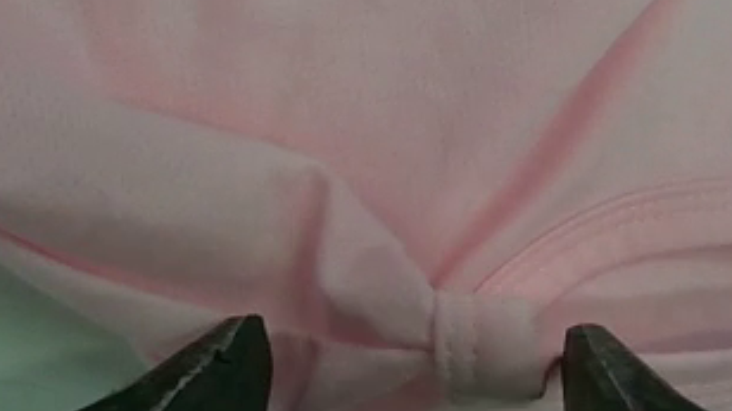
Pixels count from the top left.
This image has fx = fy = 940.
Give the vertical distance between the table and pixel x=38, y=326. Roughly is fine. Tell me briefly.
Its height is 0 millimetres.
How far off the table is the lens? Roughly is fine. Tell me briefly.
It's 160 millimetres up.
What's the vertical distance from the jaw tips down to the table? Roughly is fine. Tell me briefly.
The tips are 26 millimetres up.
